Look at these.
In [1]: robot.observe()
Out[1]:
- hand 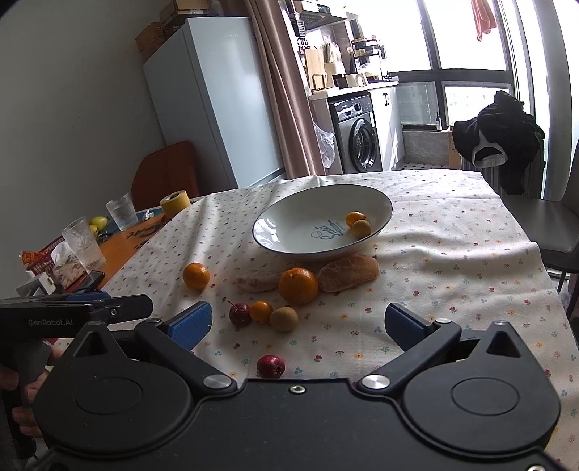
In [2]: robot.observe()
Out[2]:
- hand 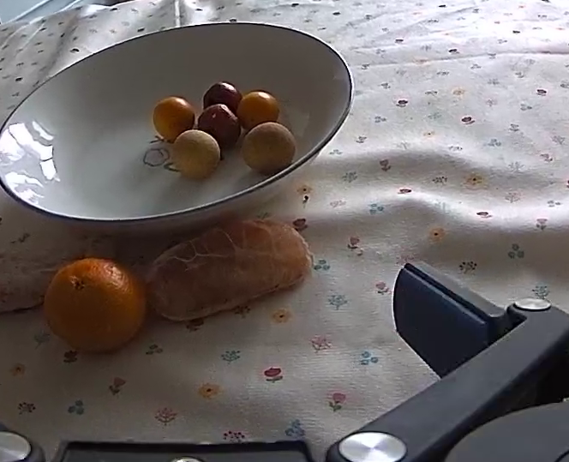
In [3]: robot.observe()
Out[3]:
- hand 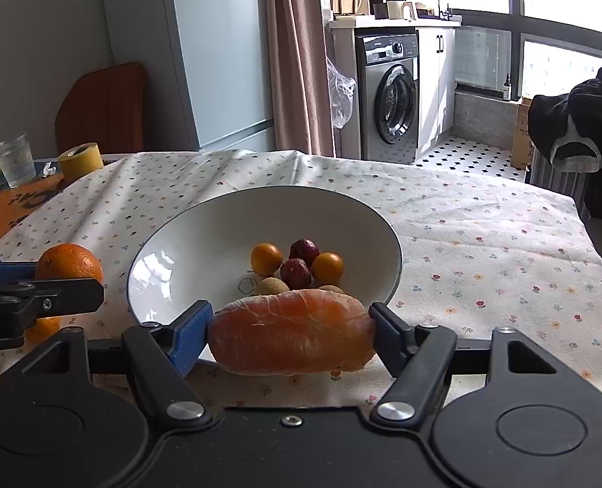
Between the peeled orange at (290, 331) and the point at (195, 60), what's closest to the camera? The nearer one is the peeled orange at (290, 331).
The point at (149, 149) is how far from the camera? It's about 1.197 meters away.
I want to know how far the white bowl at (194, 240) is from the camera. 0.315 meters or so.
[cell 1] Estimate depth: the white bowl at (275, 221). Depth: 0.438 meters.
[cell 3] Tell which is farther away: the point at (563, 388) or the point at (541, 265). The point at (541, 265), it's more distant.
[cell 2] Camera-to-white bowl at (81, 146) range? The depth is 0.378 meters.
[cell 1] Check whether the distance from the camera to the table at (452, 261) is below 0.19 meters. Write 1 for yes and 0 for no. 0
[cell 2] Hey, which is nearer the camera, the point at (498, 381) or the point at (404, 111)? The point at (498, 381) is the nearer one.
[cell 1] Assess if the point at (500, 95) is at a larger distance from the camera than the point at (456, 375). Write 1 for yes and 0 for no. 1
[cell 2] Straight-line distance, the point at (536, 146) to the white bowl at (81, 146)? Somewhere around 0.269 meters.
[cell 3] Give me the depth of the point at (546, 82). 1.934 meters or so.
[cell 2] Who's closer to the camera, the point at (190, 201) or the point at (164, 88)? The point at (190, 201) is closer.
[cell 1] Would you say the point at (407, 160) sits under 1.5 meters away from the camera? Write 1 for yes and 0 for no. 0
